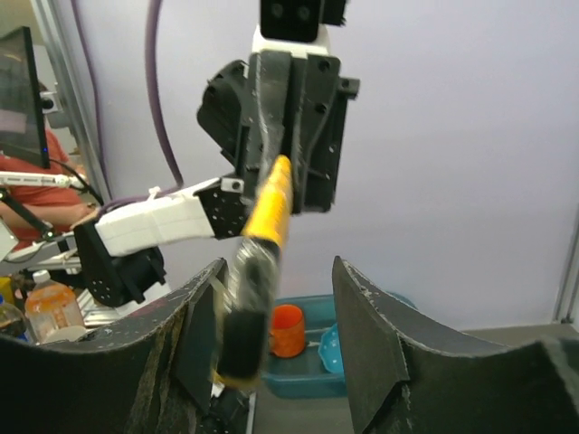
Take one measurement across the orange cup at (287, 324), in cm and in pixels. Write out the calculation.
Real size ≈ 11.4 cm
Edge pixels: (287, 305), (287, 357)
Apparent size = 357 − 305 = 52 px
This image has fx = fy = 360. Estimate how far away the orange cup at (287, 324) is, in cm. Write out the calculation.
Depth = focal length × real size / apparent size = 360 × 11.4 / 52 = 78.9 cm
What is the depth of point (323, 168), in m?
0.235
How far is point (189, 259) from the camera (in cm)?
83.2
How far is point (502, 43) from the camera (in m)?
0.633
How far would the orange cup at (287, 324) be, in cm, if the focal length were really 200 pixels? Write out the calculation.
Depth = focal length × real size / apparent size = 200 × 11.4 / 52 = 43.8 cm
